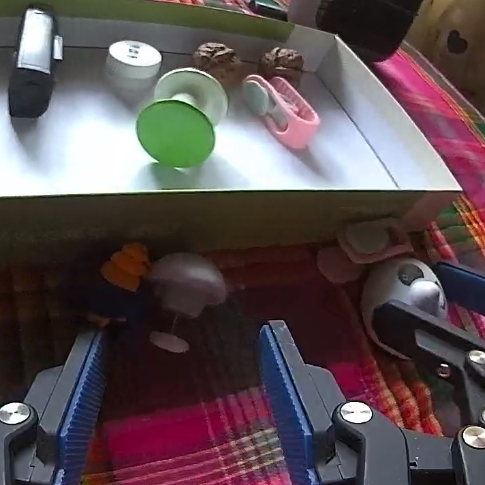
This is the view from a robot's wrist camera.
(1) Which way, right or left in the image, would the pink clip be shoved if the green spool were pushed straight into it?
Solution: Right.
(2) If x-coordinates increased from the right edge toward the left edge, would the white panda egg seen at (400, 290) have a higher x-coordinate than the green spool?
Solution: No.
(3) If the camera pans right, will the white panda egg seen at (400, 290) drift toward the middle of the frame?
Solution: Yes.
